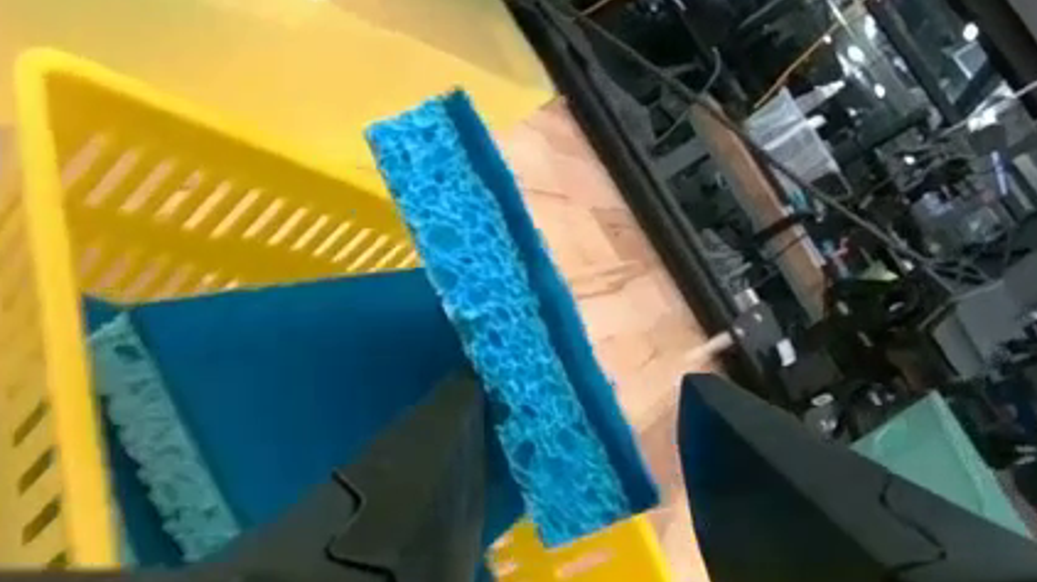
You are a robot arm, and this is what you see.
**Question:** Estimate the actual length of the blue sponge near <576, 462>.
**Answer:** About 2.4 inches.

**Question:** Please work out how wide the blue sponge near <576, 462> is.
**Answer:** About 0.6 inches.

